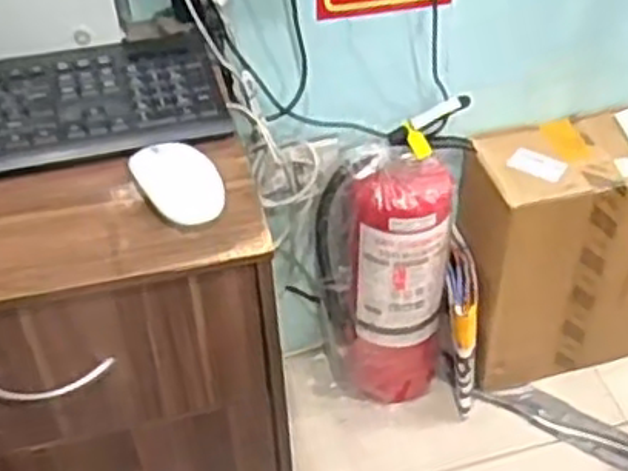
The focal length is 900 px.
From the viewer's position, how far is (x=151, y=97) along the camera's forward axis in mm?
864

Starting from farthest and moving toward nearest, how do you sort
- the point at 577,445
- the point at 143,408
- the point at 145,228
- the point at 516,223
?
the point at 577,445 → the point at 516,223 → the point at 143,408 → the point at 145,228

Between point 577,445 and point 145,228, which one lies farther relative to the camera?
point 577,445

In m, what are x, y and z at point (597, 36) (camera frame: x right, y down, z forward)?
(0.390, -0.274, 1.210)

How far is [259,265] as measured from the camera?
0.759 metres

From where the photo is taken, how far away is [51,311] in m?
0.743

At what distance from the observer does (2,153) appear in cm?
81.7

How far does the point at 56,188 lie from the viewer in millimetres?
798

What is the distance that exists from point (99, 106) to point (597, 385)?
0.908 meters

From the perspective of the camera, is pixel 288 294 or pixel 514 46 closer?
pixel 514 46

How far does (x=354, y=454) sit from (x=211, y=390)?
1.872 ft

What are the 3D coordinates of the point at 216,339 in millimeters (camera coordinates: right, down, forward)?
(-87, 93, 810)

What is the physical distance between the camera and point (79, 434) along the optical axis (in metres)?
0.863

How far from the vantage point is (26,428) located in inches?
33.15

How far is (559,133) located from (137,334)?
2.330ft

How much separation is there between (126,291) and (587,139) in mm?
754

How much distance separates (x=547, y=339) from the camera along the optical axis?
4.413 feet

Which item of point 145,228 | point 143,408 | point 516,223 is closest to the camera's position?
point 145,228

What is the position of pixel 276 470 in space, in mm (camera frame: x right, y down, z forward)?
(-40, 255, 971)

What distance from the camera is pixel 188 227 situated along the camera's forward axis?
2.495 feet

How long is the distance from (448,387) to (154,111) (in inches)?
28.12

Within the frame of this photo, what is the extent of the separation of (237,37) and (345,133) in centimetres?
21.0

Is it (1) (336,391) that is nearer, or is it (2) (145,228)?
(2) (145,228)
